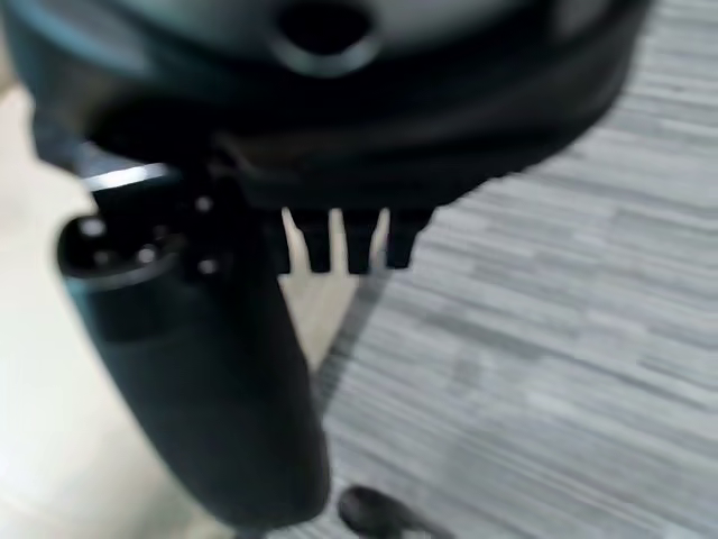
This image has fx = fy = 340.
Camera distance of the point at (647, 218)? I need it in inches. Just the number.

27.7

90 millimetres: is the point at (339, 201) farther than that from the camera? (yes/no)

No.

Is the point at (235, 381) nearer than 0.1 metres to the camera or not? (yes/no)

Yes.

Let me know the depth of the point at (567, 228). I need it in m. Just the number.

0.727

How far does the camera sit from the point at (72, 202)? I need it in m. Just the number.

0.387

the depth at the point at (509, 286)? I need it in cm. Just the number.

70.0

